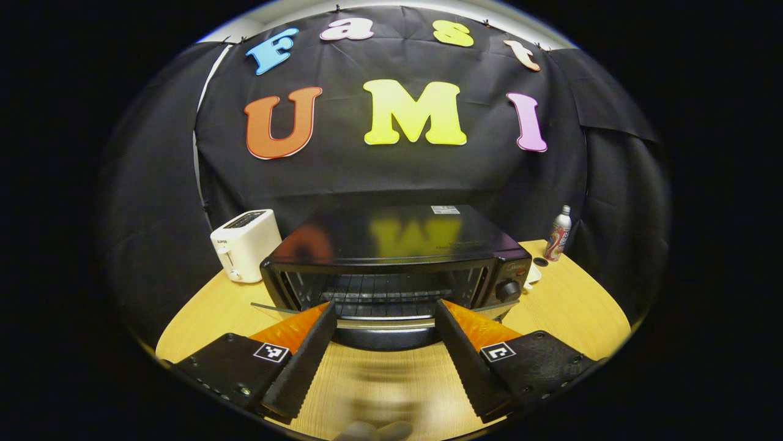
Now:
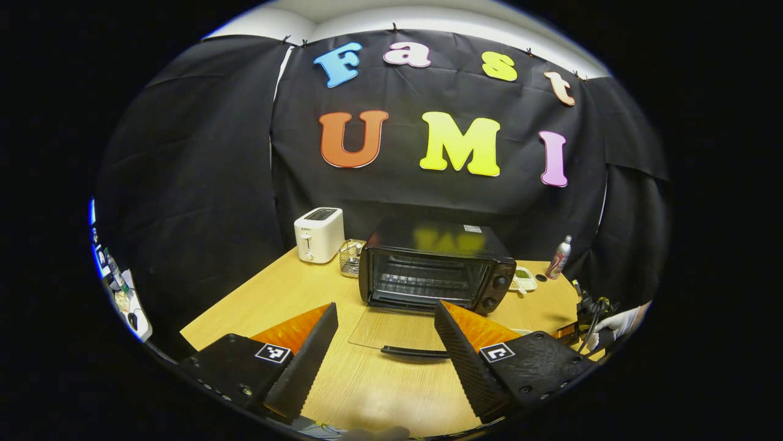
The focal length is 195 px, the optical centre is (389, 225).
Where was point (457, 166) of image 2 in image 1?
[413, 137]
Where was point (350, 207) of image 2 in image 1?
[286, 205]
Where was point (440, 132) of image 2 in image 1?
[387, 100]
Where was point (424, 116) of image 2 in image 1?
[366, 85]
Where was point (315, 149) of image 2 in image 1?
[241, 142]
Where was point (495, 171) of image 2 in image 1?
[461, 139]
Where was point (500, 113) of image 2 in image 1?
[458, 77]
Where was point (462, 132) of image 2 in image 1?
[414, 98]
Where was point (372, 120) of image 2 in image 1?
[303, 98]
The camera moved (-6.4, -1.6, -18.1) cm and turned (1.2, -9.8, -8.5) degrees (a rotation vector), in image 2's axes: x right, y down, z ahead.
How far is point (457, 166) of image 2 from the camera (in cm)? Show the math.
Match in image 1: (413, 137)
Lens distortion: too large to triangulate
Depth ≈ 74.7 cm
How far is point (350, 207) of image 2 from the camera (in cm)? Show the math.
Match in image 1: (286, 205)
Lens distortion: too large to triangulate
Depth ≈ 83.7 cm
